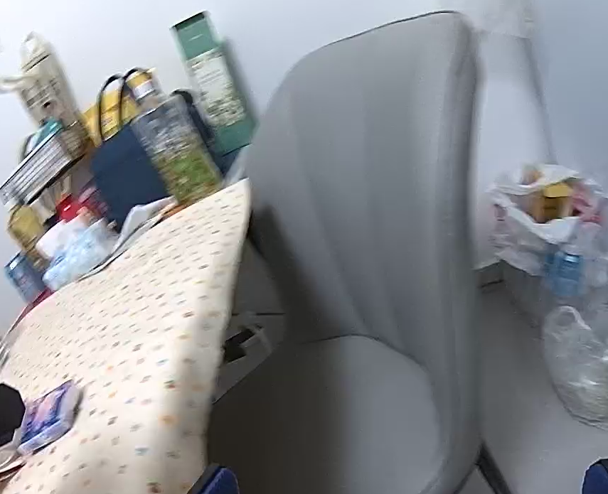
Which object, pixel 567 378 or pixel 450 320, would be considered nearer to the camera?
pixel 450 320

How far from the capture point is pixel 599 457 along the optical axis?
2.250ft

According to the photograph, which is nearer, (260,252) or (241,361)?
(260,252)

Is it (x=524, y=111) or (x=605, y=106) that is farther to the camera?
(x=524, y=111)

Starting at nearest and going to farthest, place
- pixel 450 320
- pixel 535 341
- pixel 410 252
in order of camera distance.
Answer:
pixel 450 320 < pixel 410 252 < pixel 535 341

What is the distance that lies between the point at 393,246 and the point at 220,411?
41.9cm

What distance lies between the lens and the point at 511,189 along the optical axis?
1.043 m

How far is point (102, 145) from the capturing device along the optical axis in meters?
0.789

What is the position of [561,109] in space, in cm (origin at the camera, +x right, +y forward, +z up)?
(61.1, 92.8, 38.2)

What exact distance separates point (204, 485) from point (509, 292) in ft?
4.288

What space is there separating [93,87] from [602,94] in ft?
3.960

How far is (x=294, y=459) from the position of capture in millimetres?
555

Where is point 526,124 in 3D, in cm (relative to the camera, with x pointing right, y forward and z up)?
(58.0, 106.0, 36.3)

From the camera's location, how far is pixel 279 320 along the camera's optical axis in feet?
4.156

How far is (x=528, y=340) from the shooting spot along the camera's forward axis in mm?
1057

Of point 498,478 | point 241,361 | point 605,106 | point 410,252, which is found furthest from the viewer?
point 241,361

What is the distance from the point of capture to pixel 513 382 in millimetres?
967

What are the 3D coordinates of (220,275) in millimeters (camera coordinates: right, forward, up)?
(-88, 459, -27)

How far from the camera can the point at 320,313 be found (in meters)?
0.737

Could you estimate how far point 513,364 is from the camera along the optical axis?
1.015 meters

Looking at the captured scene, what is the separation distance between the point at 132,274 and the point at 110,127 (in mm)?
460

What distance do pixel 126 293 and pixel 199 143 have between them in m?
0.297

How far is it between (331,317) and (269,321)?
0.576 m
